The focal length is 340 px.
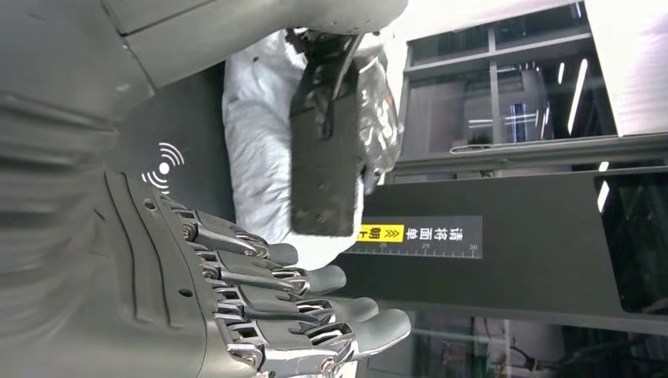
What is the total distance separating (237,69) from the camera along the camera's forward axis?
393mm
